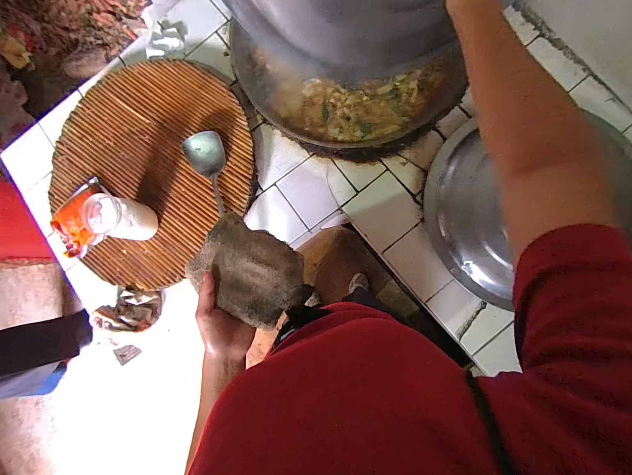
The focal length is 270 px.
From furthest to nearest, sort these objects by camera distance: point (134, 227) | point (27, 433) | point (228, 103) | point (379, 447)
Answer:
point (27, 433) > point (228, 103) > point (134, 227) > point (379, 447)

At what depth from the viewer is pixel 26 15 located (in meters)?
1.671

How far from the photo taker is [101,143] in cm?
68.9

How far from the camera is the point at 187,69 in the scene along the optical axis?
2.247 feet

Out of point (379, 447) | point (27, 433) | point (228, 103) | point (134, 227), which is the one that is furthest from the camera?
point (27, 433)

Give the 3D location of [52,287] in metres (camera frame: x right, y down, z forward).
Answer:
(-1.647, 0.309, 1.672)

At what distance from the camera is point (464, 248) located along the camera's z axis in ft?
2.012

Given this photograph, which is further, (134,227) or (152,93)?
(152,93)

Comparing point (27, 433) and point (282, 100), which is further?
point (27, 433)

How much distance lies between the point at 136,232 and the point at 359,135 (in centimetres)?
58.3

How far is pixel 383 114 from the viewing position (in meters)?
0.709

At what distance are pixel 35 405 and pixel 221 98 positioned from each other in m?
2.315

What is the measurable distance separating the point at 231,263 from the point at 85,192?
1.777 ft

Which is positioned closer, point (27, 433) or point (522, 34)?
point (522, 34)

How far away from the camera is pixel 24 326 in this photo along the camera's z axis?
3.773ft

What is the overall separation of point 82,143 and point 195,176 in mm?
330

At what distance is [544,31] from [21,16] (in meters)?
2.756

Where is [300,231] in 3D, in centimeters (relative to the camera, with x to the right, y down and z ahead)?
(-3.9, -1.4, 66.9)

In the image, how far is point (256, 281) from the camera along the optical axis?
1.278 ft

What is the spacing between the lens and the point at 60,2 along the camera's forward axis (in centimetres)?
158.1

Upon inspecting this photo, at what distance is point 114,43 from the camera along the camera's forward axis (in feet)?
5.309

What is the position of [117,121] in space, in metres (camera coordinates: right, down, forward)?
(-0.515, -0.300, 0.692)

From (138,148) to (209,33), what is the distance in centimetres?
37.9
